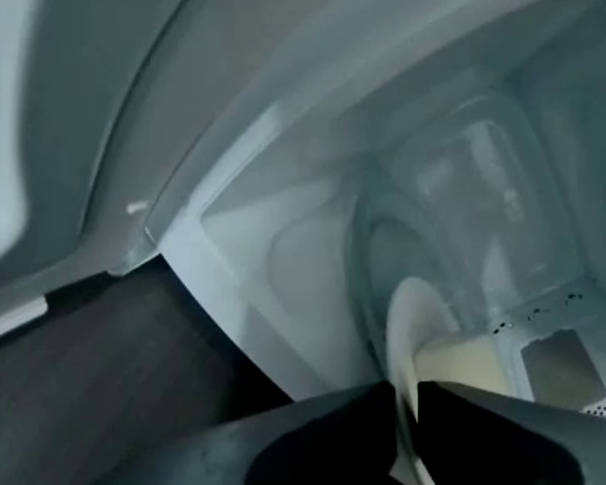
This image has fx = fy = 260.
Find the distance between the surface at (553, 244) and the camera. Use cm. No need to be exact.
23
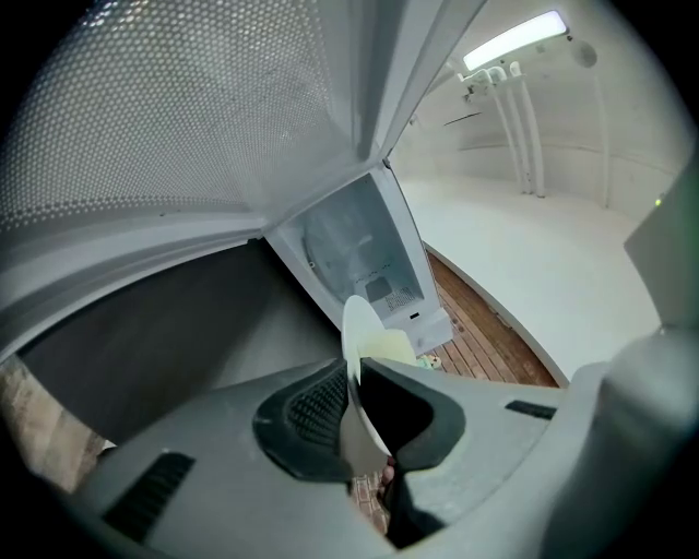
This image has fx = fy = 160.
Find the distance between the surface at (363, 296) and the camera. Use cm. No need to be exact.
49
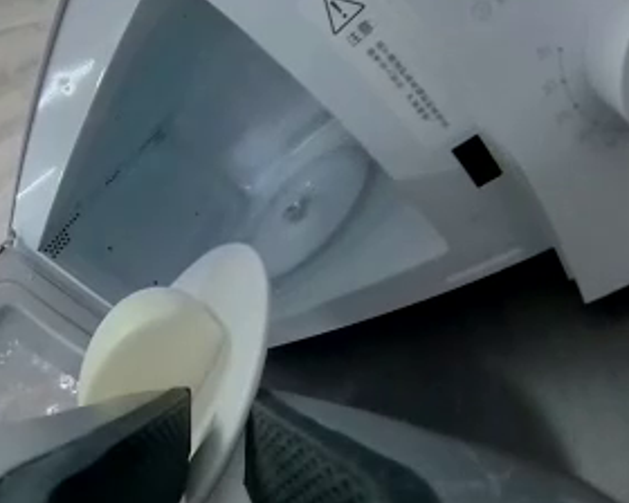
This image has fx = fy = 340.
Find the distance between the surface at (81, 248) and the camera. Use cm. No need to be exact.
28
